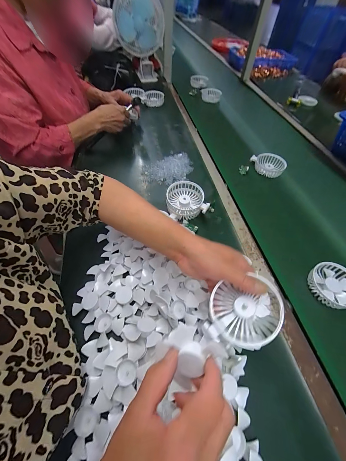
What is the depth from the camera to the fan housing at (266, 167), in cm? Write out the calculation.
Opposite edges: (249, 161), (286, 161)
Actual size parallel to the image plane ≈ 11.8 cm
Size in the image = 286 - 249 = 37 px
Focal length ≈ 200 px
Distance from the camera = focal length * actual size / size in the image = 200 * 11.8 / 37 = 63.8 cm
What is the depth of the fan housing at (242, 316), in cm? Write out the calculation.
Opposite edges: (251, 272), (251, 351)
Actual size parallel to the image plane ≈ 10.8 cm
Size in the image = 351 - 272 = 79 px
Distance from the camera = focal length * actual size / size in the image = 200 * 10.8 / 79 = 27.3 cm
